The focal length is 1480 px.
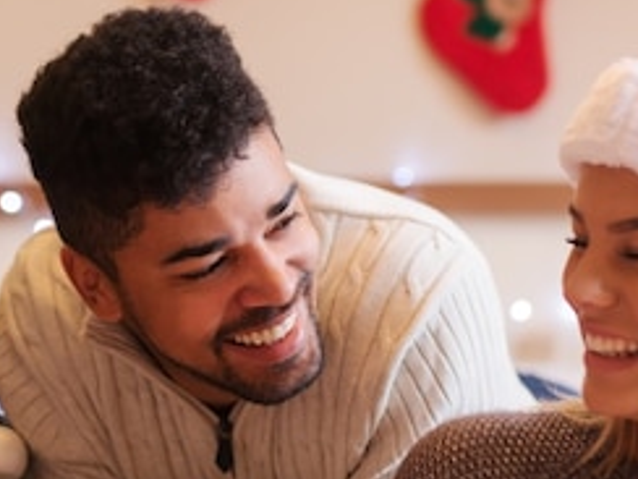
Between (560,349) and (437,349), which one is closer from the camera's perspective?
(437,349)

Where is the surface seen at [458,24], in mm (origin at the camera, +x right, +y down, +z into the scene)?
(246, -378, 2691)

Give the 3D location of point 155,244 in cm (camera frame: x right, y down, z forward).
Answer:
(-16, 0, 141)

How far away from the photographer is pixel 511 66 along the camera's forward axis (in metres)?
2.70

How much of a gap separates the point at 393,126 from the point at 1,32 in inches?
29.4

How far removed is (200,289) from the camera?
4.69 feet

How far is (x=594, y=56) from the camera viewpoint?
271cm

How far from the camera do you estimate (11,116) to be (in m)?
2.77

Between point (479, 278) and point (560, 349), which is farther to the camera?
point (560, 349)

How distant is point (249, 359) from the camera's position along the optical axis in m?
1.46

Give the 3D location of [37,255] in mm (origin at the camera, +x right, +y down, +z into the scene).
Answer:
(-325, 17, 1694)

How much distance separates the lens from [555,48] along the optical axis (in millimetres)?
2707

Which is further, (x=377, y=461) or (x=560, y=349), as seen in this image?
(x=560, y=349)

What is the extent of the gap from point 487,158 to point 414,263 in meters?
1.24

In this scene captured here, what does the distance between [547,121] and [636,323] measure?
1.68m

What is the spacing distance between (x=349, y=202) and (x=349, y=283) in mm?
107

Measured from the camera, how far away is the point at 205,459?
63.3 inches

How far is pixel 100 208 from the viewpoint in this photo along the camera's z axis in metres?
1.43

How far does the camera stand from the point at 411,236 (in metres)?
1.58

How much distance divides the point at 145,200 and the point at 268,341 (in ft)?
0.62

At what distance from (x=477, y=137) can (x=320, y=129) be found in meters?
0.29
